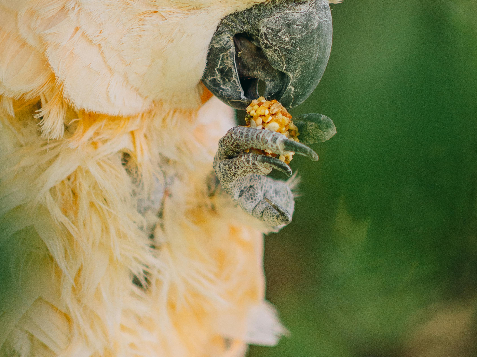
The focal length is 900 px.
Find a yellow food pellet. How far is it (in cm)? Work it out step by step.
Position in the image: (272, 122)
Endpoints: (256, 99), (292, 157)
Apparent size = sqrt((292 - 256)**2 + (157 - 99)**2) = 68 px
Actual size ~ 2.3 cm
Distance from the camera = focal length * actual size / apparent size = 900 * 2.3 / 68 = 30.4 cm
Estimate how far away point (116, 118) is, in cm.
32.8
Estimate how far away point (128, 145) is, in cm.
33.5
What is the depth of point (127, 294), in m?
0.350
